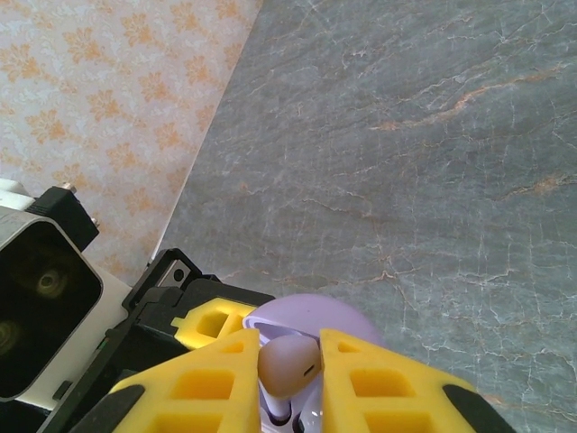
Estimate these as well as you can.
deeper object, the spot at x=231, y=292 vs the spot at x=562, y=233 ... The spot at x=562, y=233
direct distance the spot at x=272, y=155–the spot at x=231, y=292 ... 0.391 m
dist the spot at x=68, y=345 to the spot at x=455, y=187 ... 0.309 m
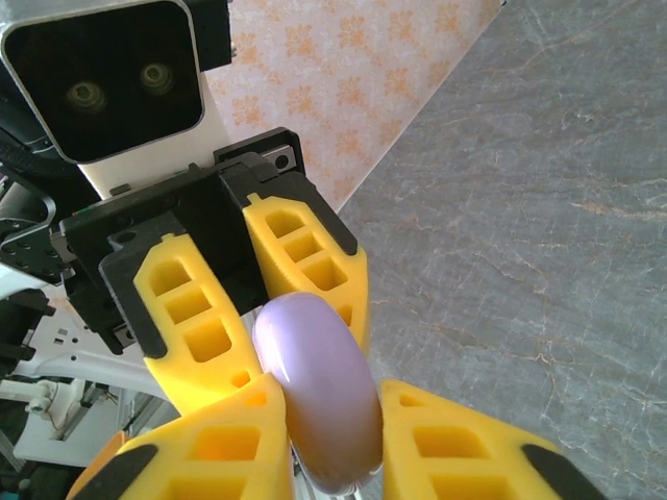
deeper object, the spot at x=598, y=66 vs the spot at x=113, y=311 ... The spot at x=598, y=66
direct distance the spot at x=116, y=439–the spot at x=113, y=311 ... 0.872 m
dist the spot at x=68, y=324 to the spot at x=159, y=411 ... 0.512 m
